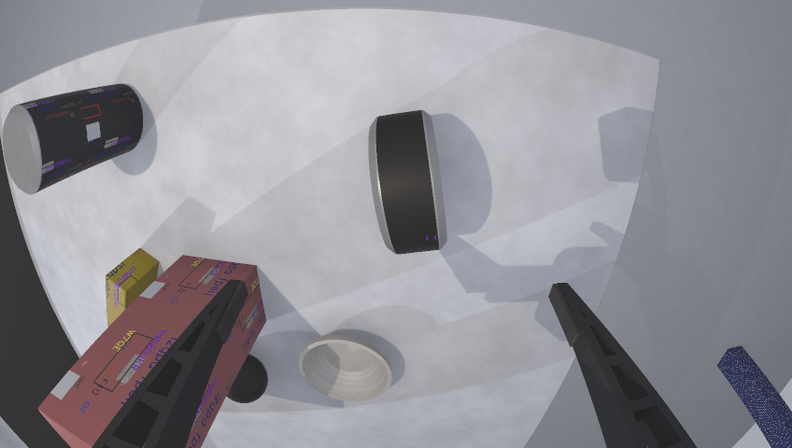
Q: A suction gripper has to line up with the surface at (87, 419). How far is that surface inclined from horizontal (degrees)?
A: 90
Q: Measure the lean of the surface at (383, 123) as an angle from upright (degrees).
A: 20
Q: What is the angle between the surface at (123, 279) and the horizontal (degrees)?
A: 90
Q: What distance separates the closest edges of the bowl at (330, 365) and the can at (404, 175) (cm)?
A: 11.3
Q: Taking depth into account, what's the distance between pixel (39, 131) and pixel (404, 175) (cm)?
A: 23.9
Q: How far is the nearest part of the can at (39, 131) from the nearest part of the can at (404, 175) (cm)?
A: 21.0
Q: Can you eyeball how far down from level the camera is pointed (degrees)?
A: 66
